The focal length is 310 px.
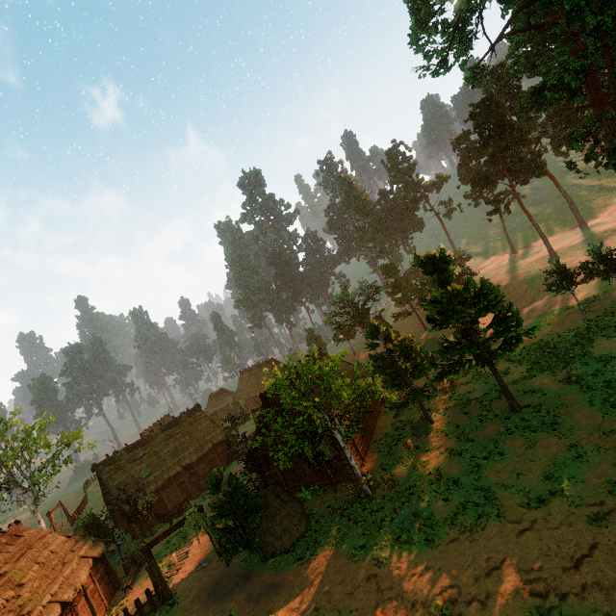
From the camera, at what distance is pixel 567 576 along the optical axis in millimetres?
10484

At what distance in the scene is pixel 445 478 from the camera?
17.5 metres

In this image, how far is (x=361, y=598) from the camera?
1372cm

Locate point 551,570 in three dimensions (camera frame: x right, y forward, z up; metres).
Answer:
(8.59, 10.89, -9.27)

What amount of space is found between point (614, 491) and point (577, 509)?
1545 millimetres

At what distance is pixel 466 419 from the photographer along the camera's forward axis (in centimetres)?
2109

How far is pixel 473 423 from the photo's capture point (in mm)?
20406

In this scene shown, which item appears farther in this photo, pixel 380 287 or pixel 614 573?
pixel 380 287

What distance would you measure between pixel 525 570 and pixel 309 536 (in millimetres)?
11601

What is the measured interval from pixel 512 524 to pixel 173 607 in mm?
19147

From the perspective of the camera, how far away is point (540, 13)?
36.6m

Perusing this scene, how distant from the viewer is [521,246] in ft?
193

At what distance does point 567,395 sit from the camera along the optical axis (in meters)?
18.1

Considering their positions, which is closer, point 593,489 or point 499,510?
point 593,489

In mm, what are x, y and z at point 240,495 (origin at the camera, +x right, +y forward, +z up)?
(-3890, 17656, -10732)

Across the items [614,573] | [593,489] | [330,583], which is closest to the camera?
[614,573]

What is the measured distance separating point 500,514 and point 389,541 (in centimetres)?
539

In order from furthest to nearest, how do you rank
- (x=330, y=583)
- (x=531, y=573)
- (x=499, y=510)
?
(x=330, y=583)
(x=499, y=510)
(x=531, y=573)

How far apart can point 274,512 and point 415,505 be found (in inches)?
332

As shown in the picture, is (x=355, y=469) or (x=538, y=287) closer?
(x=355, y=469)

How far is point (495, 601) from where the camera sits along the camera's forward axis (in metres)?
10.9

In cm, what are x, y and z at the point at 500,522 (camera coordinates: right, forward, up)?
(842, 1350, -939)

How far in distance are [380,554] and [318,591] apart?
3.54m
